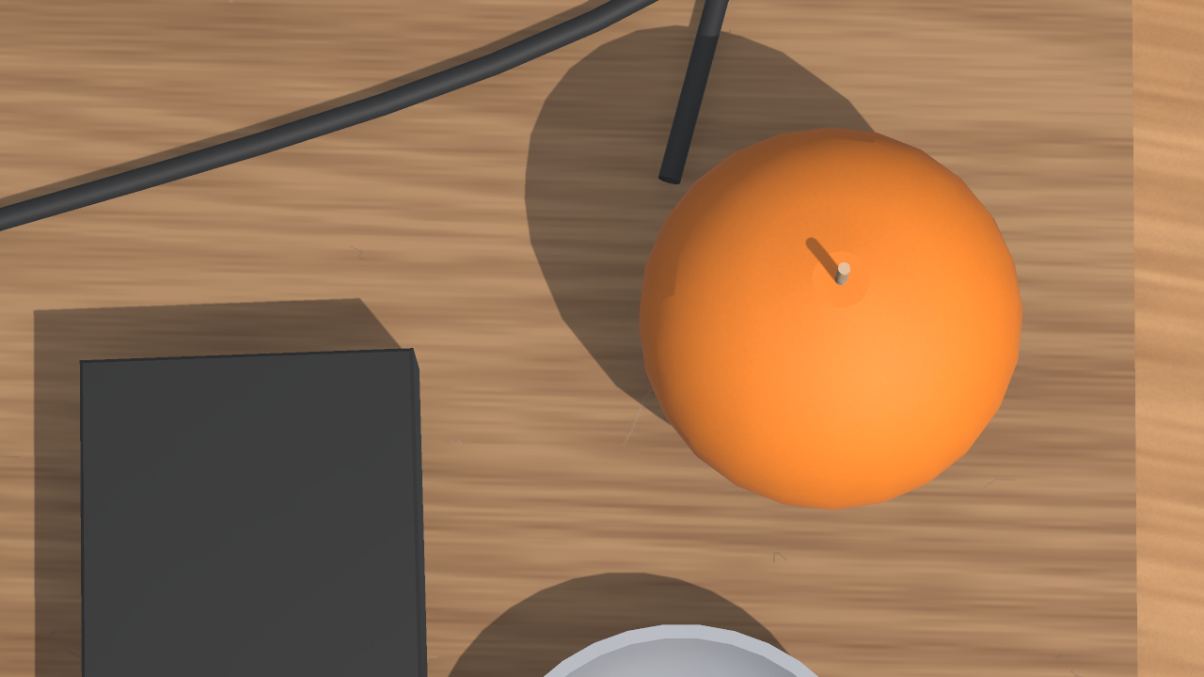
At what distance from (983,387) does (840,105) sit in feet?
0.325

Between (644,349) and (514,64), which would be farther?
(514,64)

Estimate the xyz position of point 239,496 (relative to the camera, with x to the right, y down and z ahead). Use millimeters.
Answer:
(-79, 34, 741)

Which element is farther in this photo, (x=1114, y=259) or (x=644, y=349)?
(x=1114, y=259)

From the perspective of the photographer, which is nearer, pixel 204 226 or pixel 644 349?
pixel 644 349

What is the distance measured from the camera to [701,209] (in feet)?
2.351

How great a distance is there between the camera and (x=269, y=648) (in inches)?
28.90

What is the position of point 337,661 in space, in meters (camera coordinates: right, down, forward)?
(-0.057, 0.070, 0.733)

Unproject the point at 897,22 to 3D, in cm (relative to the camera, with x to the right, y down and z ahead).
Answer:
(6.8, -7.3, 78.9)

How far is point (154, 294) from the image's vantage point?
0.776 m

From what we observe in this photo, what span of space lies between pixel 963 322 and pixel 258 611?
16.4cm

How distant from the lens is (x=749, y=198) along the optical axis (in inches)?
27.92

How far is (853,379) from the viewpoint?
69.8 centimetres

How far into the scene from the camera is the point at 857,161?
71.2cm

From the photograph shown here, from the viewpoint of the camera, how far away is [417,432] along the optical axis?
2.464 feet

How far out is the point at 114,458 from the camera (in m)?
0.743

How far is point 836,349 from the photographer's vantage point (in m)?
0.697

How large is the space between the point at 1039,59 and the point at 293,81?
17.2 centimetres

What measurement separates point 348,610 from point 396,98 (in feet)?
0.401

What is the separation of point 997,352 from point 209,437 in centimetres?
17.2

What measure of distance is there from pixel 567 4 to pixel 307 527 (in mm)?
141
